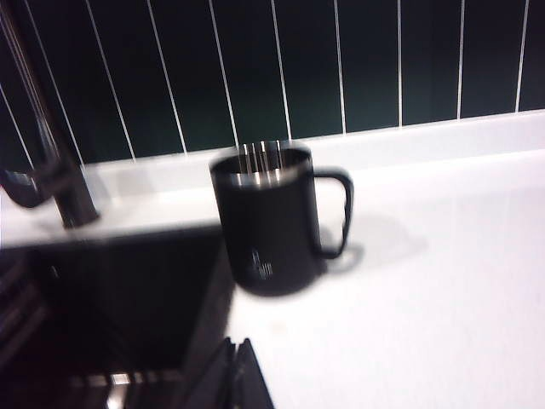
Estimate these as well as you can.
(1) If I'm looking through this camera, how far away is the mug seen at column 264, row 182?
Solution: 287mm
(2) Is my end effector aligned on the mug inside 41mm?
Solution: No
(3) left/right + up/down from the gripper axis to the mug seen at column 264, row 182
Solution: Left 5mm; down 56mm
